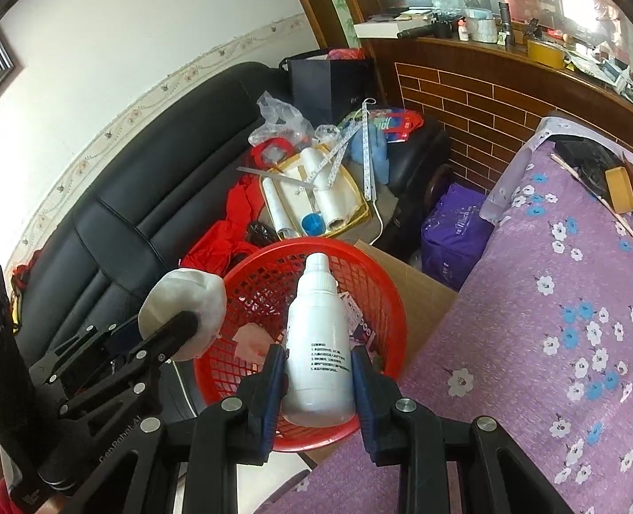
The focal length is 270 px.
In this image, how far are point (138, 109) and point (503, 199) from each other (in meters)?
1.255

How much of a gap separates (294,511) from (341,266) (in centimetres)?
24.9

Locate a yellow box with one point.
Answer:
[620,188]

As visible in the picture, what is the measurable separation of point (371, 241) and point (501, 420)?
55.3cm

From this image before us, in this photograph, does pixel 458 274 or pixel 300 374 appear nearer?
pixel 300 374

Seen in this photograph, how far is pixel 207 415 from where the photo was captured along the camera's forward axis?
6.6cm

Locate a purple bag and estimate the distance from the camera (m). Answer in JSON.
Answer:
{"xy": [453, 237], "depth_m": 0.821}

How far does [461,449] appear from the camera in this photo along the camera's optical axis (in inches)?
2.22

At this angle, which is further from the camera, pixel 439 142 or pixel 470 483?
pixel 439 142

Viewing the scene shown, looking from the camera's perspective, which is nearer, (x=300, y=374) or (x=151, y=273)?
(x=300, y=374)

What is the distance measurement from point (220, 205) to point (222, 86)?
0.475 meters

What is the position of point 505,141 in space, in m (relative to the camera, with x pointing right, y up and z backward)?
(0.581, 0.374, -0.641)

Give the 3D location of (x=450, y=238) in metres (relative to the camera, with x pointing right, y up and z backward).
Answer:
(0.442, 0.069, -0.822)

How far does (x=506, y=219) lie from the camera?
0.265 meters

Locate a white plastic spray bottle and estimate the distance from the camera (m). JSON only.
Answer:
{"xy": [320, 344], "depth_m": 0.106}

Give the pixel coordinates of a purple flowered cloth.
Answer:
(564, 330)

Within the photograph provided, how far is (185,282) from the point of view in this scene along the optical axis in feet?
0.548

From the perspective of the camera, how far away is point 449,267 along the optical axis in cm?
84.9

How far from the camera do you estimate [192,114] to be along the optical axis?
0.829 meters

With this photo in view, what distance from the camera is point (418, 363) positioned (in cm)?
21.6

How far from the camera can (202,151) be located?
87.2cm
